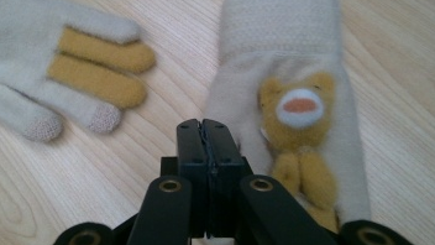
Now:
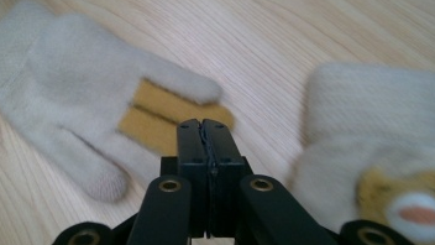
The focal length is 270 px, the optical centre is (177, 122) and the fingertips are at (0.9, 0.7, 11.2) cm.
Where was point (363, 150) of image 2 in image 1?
[262, 62]
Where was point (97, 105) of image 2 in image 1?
[25, 56]
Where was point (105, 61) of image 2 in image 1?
[26, 12]
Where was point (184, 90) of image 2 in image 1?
[105, 33]
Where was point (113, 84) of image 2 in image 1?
[37, 34]
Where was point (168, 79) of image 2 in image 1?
[89, 24]
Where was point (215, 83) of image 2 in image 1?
[136, 24]
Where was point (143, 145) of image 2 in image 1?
[72, 87]
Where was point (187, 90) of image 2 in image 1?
[108, 32]
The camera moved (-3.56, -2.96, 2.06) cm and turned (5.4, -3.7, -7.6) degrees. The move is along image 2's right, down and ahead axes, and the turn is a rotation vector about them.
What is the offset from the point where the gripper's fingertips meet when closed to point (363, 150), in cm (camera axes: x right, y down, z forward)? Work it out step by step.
In image 1: (262, 62)
Lens distortion: small
Without the rotation = (262, 62) rotated by (-5.4, 3.7, 7.6) degrees = (286, 100)
Disparity in x = 286 - 363 = -77 px
Pixels from centre = 286 - 177 = 109 px
Depth = (focal length * move right - pixels from centre * move ahead) / disparity = (270 * (-3.56) - 109 * 2.06) / (-77) = (-961.2 - 224.54) / (-77) = -1185.74 / (-77) = 15.4 cm
Right of the camera = (x - centre x) * depth / focal length = (363 - 177) * 15.4 / 270 = 10.6 cm
Down from the camera = (y - centre y) * depth / focal length = (150 - 122) * 15.4 / 270 = 1.6 cm
Offset = (right, down, depth) - fingertips = (10.6, 1.6, 15.4) - (0.9, 0.7, 11.2) = (9.7, 0.9, 4.2) cm
Would closing now pinch that exact spot? no
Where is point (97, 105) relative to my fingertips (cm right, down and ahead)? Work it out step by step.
In image 1: (25, 56)
Lens distortion: small
Without the rotation = (25, 56) rotated by (-5.4, 3.7, 7.6) degrees = (58, 67)
Disparity in x = 58 - 97 = -39 px
Pixels from centre = 58 - 177 = -119 px
Depth = (focal length * move right - pixels from centre * move ahead) / disparity = (270 * (-3.56) - (-119) * 2.06) / (-39) = (-961.2 - (-245.14)) / (-39) = -716.06 / (-39) = 18.4 cm
Right of the camera = (x - centre x) * depth / focal length = (97 - 177) * 18.4 / 270 = -5.5 cm
Down from the camera = (y - centre y) * depth / focal length = (105 - 122) * 18.4 / 270 = -1.2 cm
Offset = (right, down, depth) - fingertips = (-5.5, -1.2, 18.4) - (0.9, 0.7, 11.2) = (-6.4, -1.9, 7.2) cm
Would closing now pinch that exact spot? no
